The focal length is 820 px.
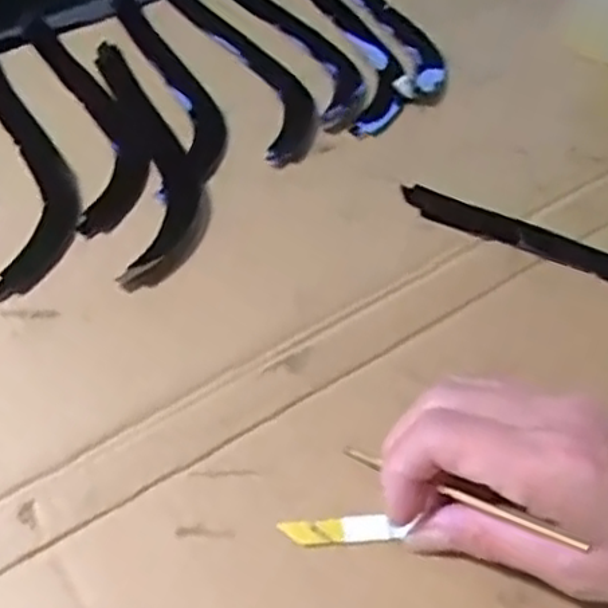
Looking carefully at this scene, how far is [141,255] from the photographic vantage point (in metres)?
0.39

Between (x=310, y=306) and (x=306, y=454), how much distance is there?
0.08m

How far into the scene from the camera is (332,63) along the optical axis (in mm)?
515

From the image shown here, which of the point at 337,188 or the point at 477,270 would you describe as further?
the point at 337,188

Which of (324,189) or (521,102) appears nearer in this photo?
(324,189)

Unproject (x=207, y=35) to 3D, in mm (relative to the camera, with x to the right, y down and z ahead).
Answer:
(-64, -177, 536)

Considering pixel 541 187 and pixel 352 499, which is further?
pixel 541 187

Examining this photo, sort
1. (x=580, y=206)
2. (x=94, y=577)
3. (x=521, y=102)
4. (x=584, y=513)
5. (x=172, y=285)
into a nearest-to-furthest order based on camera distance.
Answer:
(x=584, y=513) → (x=94, y=577) → (x=172, y=285) → (x=580, y=206) → (x=521, y=102)

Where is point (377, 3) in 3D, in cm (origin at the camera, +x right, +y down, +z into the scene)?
(5.0, -20.6, 56.0)

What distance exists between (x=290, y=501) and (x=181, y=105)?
263 mm

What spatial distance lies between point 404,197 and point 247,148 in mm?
94

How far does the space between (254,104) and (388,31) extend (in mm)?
116

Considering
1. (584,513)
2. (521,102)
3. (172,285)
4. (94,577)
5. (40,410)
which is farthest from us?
(521,102)

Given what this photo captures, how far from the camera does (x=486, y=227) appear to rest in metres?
0.42

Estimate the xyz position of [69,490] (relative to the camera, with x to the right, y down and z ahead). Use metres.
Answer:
(-0.092, 0.073, 0.318)

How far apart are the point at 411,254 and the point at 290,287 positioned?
65 millimetres

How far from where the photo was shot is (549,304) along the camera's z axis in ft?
1.34

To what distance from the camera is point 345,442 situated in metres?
0.34

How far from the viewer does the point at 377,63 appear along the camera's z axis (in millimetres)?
515

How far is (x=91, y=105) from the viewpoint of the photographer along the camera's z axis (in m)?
0.48

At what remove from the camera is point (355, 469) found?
0.33 meters

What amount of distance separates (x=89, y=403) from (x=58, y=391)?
0.02 meters

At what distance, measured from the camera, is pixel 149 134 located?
463mm
